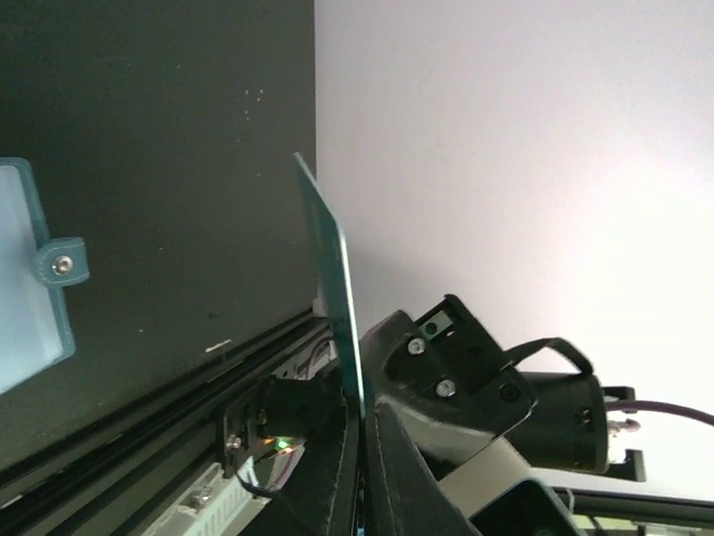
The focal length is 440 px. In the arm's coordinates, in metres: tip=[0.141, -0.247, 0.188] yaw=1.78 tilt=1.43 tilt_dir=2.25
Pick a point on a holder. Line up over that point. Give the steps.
Holder: pixel (22, 280)
Where the gripper would land: left of the image
Gap right in the image: about 0.075 m
Gap up in the image: about 0.030 m
Image right, in the arm's axes = (cos(yaw), sin(yaw)) = (cos(1.78), sin(1.78)) = (-0.208, 0.978)
Image up, in the arm's axes = (-sin(yaw), cos(yaw)) = (-0.978, -0.208)
Move = gap right * image right + gap up * image up = 0.075 * (-0.208, 0.978) + 0.030 * (-0.978, -0.208) = (-0.045, 0.067) m
New position = tip + move = (0.141, -0.247) + (-0.045, 0.067) = (0.096, -0.180) m
Length of the move = sqrt((-0.045)^2 + 0.067^2) = 0.081 m
Lined up before moving (within 0.02 m)? 0.081 >= 0.02, so no
